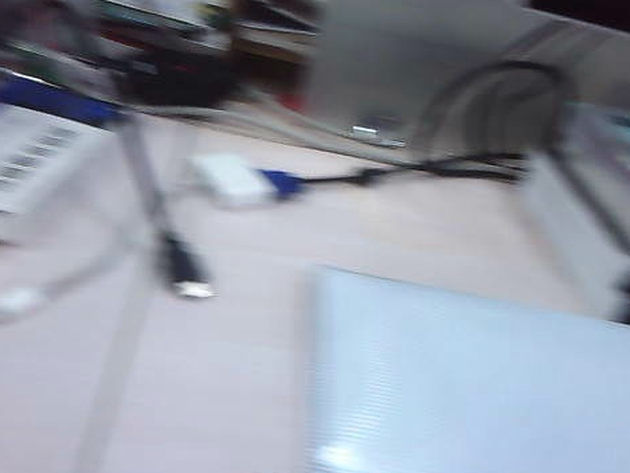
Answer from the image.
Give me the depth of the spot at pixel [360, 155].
0.586 m

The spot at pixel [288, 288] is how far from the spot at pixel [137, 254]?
0.094 m

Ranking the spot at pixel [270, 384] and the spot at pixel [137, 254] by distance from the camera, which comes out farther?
The spot at pixel [137, 254]

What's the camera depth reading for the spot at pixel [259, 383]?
0.311 m

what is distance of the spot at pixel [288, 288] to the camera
0.384 m

